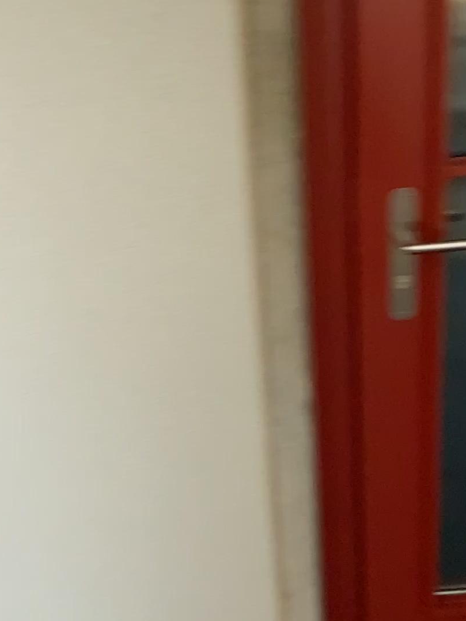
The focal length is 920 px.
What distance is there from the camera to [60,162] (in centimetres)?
137

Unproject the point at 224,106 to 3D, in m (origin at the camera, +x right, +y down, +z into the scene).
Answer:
(-0.01, -0.30, 1.35)

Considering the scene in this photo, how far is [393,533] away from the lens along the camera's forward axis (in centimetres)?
176

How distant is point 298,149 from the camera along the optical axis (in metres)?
1.47

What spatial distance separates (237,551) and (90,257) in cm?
63

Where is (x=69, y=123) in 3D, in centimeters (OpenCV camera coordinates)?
(-24, -28, 134)

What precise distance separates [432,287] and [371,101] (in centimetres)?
33

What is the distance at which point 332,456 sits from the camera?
1.69m

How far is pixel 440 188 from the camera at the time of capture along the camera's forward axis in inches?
58.2

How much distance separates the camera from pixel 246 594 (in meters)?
1.73

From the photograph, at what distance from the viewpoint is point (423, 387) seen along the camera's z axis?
5.30ft

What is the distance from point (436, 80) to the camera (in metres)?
1.40

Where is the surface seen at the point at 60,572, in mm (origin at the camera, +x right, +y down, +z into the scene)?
(-319, 485, 1679)

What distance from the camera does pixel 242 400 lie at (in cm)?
156
